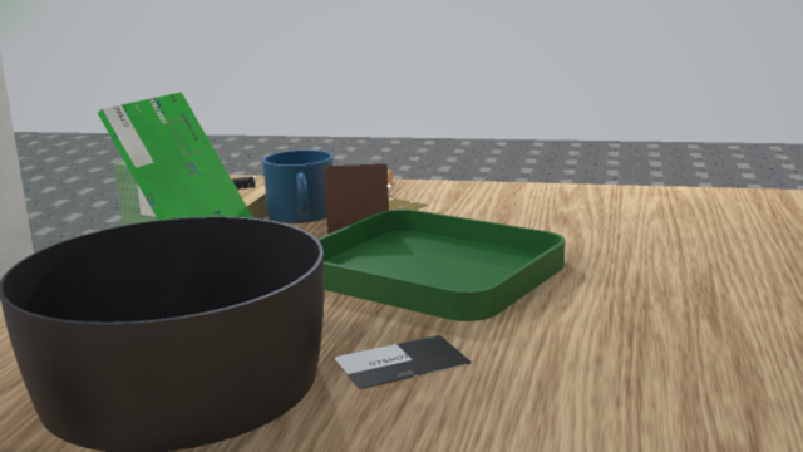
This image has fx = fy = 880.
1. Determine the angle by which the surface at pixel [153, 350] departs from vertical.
about 2 deg
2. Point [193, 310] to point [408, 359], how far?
about 7.3 inches
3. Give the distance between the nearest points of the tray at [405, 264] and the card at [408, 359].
about 1.3 inches
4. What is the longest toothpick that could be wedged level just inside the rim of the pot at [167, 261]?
about 8.1 inches
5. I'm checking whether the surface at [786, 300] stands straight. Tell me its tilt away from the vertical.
about 90 deg
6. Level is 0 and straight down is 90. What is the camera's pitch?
about 17 deg
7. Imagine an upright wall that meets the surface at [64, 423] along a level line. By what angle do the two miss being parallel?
about 11 deg
